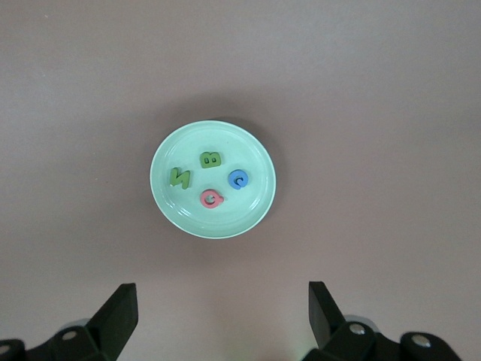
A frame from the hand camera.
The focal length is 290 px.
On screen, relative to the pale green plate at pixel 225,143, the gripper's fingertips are lower.
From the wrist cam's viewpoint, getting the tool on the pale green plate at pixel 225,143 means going up.
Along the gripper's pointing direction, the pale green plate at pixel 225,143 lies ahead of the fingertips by 305 mm.
